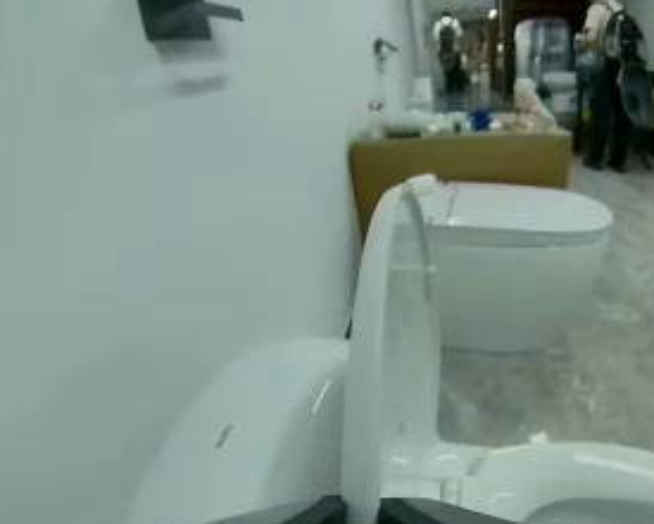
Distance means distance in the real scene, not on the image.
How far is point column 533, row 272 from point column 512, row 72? Around 4.556 meters.
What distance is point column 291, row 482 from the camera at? Around 0.237 meters.
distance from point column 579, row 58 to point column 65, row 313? Around 4.501 meters.
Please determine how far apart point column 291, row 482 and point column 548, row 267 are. Around 0.939 meters.
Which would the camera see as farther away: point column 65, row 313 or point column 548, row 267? Point column 548, row 267.
